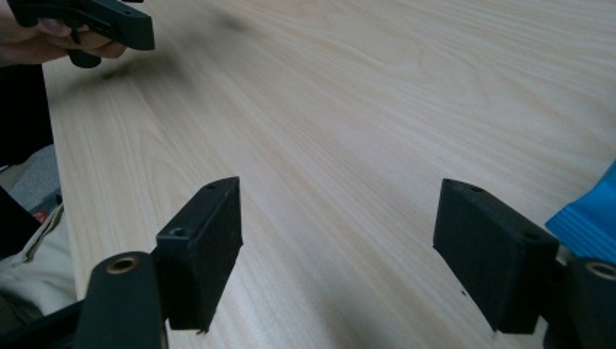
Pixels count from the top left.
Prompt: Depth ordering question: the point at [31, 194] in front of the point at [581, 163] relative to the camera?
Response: No

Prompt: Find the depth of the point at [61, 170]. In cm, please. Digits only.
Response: 24.2

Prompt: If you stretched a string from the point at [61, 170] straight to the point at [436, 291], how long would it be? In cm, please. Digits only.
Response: 27.3

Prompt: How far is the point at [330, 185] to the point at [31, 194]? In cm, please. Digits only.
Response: 176.0

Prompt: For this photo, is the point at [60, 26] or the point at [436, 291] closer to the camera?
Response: point at [436, 291]

